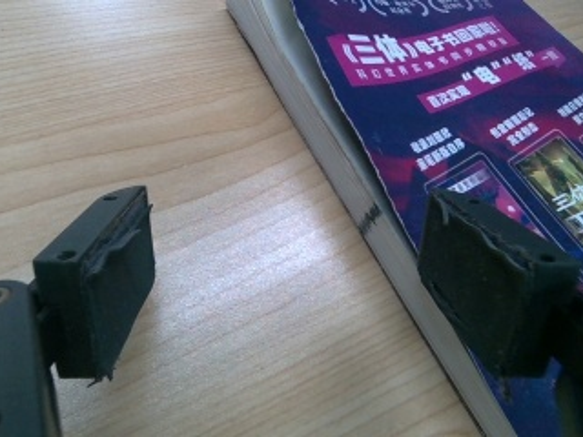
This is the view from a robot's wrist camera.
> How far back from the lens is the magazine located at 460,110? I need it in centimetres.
It's roughly 16.8 cm from the lens.
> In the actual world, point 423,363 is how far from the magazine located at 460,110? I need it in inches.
~4.1 in
